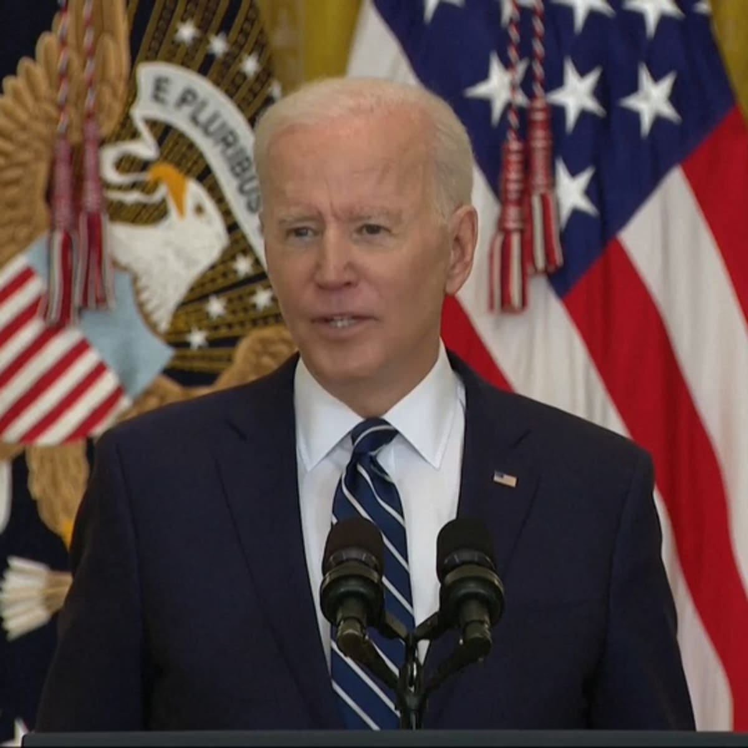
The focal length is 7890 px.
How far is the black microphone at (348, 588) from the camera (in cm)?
624.1
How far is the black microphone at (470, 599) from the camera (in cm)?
625.2
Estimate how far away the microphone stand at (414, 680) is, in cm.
626.3
